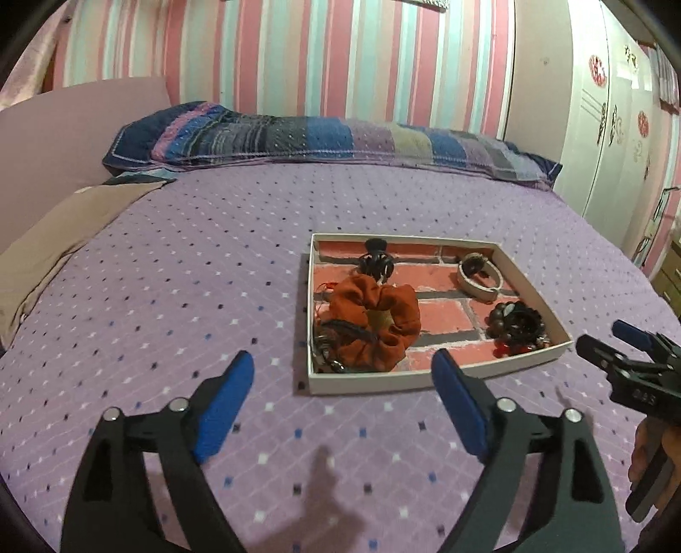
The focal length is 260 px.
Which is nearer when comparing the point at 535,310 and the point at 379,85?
the point at 535,310

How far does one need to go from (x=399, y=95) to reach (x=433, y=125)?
0.291m

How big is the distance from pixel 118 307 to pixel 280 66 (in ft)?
5.044

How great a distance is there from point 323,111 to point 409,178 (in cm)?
89.5

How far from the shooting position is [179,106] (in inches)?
39.99

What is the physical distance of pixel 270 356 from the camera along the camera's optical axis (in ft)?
0.828

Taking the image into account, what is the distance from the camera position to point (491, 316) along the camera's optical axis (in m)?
0.298

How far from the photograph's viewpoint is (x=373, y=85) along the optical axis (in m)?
1.235

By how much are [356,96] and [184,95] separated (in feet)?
3.612

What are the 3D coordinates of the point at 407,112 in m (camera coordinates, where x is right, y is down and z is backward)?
(0.405, -1.025, -1.341)

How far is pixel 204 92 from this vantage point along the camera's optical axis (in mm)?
1150

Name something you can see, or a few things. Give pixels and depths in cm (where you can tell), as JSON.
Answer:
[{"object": "striped patchwork pillow", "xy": [319, 138], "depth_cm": 87.5}, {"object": "orange scrunchie", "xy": [375, 319], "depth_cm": 24.6}, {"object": "white watch", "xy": [479, 275], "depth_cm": 39.0}, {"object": "white-rimmed tray", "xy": [379, 384], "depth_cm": 21.5}, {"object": "white wardrobe", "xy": [613, 106]}, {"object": "black braided bracelet", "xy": [349, 327]}]

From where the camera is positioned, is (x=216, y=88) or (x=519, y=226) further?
(x=216, y=88)

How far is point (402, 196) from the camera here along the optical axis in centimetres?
64.5

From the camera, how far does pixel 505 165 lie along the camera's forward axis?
39.17 inches

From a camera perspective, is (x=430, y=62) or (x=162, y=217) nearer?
(x=162, y=217)

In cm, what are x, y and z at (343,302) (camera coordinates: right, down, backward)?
(0.2, 2.1, -24.0)

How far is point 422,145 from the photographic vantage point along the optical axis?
915 mm
